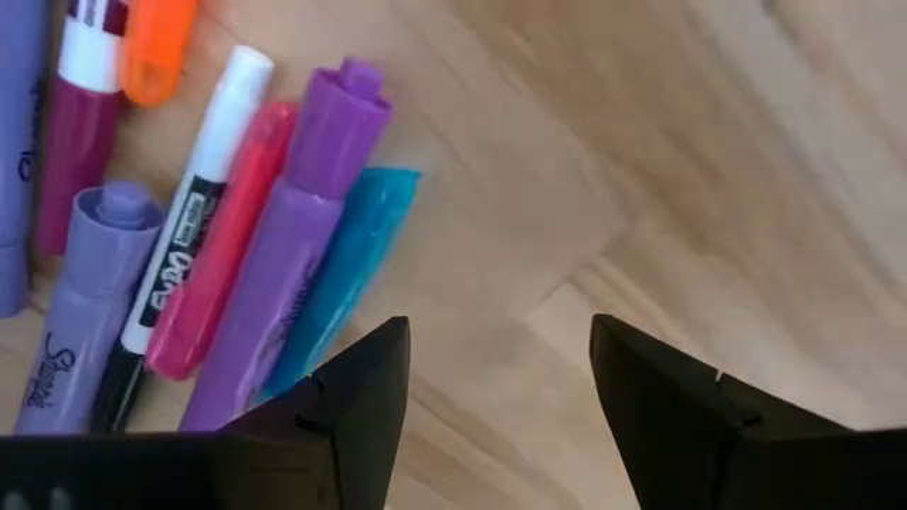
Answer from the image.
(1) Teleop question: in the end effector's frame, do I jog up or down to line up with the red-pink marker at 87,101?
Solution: In the gripper's own frame, pointing straight at the red-pink marker at 87,101 requires the gripper to move up.
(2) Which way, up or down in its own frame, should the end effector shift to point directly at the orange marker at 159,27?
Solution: To aim directly at the orange marker at 159,27, the end effector must shift, in its own frame, up.
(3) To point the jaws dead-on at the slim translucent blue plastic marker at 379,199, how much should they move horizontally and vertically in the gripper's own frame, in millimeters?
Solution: To line the gripper up with the slim translucent blue plastic marker at 379,199 in its own frame, it should move 30 millimeters left and 30 millimeters up.
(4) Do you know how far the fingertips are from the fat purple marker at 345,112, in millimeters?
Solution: The fingertips are 61 millimeters from the fat purple marker at 345,112.
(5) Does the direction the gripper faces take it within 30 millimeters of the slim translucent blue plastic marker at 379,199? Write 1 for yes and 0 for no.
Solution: 0
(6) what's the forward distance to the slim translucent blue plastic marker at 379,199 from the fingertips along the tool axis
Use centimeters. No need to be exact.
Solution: 1 centimeter from the fingertips.
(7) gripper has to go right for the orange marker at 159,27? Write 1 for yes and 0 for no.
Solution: 0
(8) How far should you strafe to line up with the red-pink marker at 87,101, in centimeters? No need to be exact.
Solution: 9 centimeters left or so.
